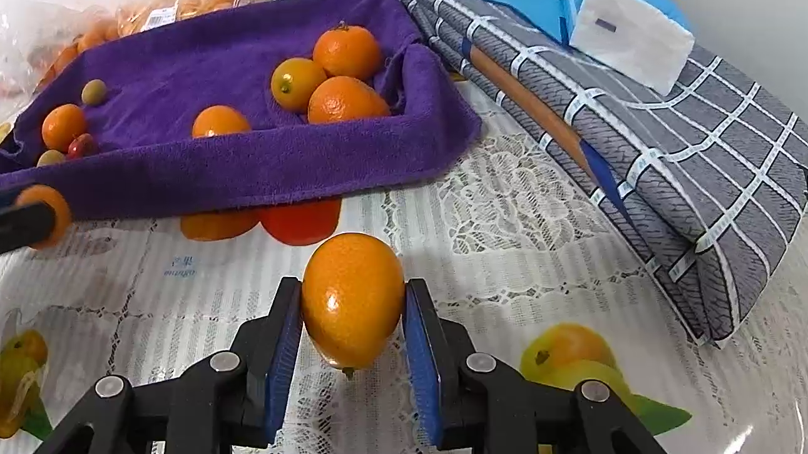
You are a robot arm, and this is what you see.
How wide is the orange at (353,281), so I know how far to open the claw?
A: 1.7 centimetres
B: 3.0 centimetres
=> B
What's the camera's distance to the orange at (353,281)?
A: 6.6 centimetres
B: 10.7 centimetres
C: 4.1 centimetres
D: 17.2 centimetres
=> B
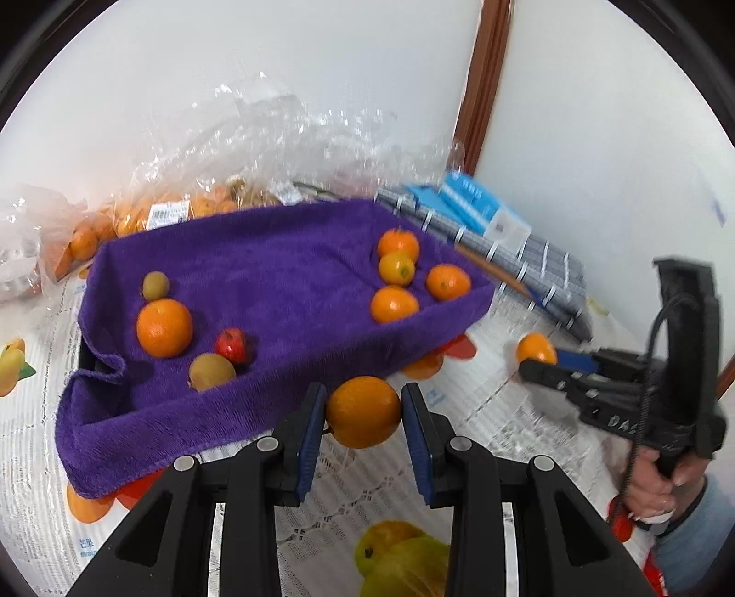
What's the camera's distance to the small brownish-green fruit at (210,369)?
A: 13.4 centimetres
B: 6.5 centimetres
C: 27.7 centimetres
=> A
